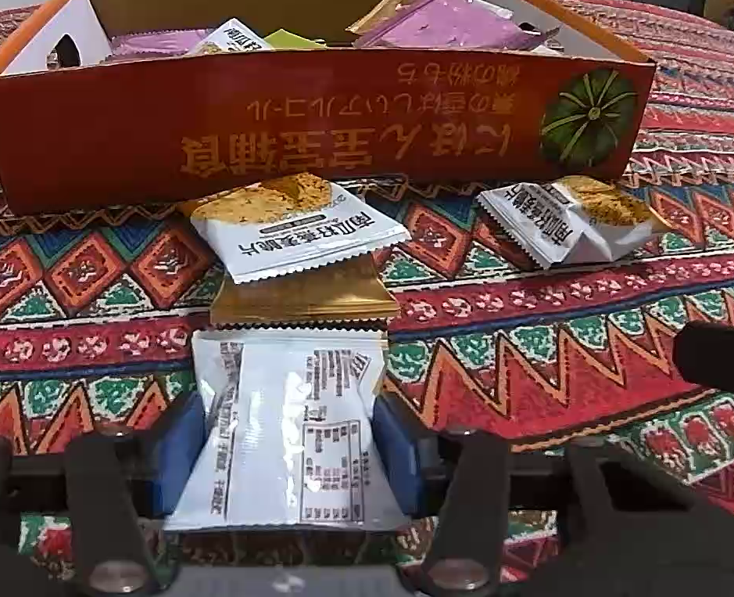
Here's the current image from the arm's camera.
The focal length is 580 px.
Find the depth of pixel (343, 424).
roughly 14.3 cm
How far away from the viewer does pixel (84, 125) sit?
roughly 21.6 cm
Pixel (426, 444) — depth?
roughly 11.2 cm
Give the depth of pixel (292, 520) relative to the camera.
roughly 12.2 cm
How far is pixel (84, 125) away from pixel (581, 79)?
roughly 23.0 cm
Find the depth of pixel (192, 48).
roughly 27.1 cm
Not the pixel distance, the real one: how far is pixel (549, 198) from pixel (292, 520)?
roughly 17.3 cm
